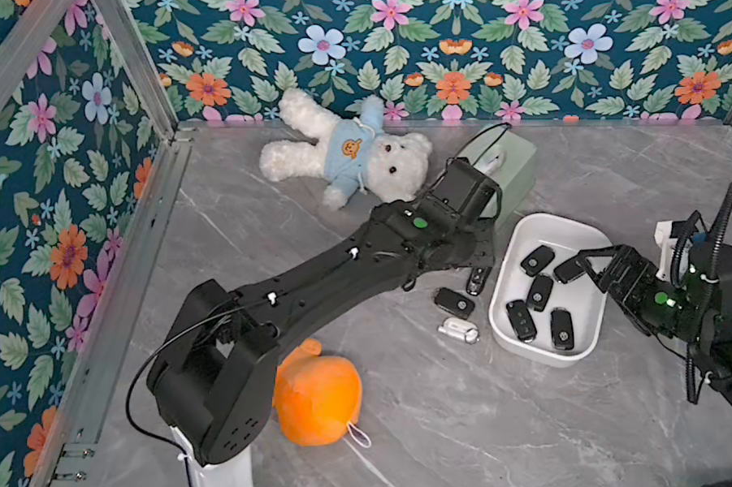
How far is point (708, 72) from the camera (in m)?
1.17
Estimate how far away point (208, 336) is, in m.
0.52
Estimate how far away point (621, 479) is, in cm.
80.9
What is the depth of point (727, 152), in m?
1.18
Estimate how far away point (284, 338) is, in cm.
48.4
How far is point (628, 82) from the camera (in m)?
1.19
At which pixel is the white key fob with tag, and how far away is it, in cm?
(454, 327), 93.7 cm
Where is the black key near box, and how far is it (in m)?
(522, 316), 0.941 m
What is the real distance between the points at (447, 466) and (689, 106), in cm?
86.5
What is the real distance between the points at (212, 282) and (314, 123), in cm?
63.6
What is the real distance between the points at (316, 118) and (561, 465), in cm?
70.1
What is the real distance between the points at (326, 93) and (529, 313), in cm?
59.2
